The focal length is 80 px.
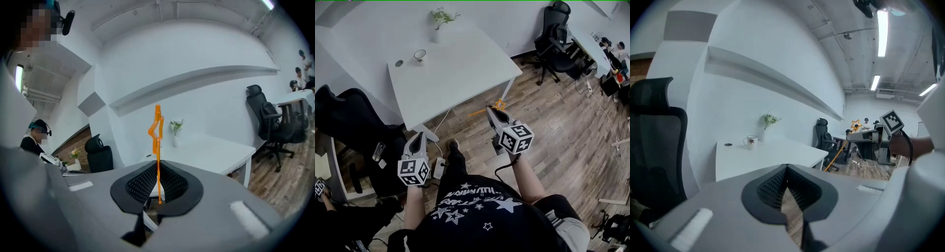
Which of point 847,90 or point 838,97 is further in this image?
point 847,90

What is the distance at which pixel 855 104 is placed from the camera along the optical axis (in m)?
3.633

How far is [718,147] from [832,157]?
1.756 metres

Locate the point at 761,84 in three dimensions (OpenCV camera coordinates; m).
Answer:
(-0.275, -0.445, 0.759)

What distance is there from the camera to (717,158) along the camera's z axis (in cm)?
32.9

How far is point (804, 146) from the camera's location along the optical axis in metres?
0.802

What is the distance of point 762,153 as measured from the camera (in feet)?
1.748

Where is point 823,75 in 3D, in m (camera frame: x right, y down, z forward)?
(0.772, -1.086, 1.466)

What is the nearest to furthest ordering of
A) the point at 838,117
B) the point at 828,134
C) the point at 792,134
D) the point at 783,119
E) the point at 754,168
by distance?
the point at 754,168 → the point at 783,119 → the point at 792,134 → the point at 828,134 → the point at 838,117

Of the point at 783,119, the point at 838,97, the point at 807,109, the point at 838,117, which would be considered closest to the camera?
the point at 783,119

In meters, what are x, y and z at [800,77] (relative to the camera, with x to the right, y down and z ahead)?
(0.180, -0.648, 0.950)

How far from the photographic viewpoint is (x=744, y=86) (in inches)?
25.28

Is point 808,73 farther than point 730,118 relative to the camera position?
Yes

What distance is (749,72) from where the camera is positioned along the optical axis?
648 mm

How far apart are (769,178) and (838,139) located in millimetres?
2265

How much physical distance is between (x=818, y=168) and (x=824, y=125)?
1273mm

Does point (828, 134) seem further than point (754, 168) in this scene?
Yes

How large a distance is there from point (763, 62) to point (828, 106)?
1.733 metres

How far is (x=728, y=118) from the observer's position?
0.586 metres

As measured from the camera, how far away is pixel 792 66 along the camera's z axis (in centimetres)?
82.2

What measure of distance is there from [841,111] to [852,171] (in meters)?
2.630

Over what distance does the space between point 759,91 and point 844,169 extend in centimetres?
231.0

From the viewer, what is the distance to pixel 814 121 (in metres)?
1.648
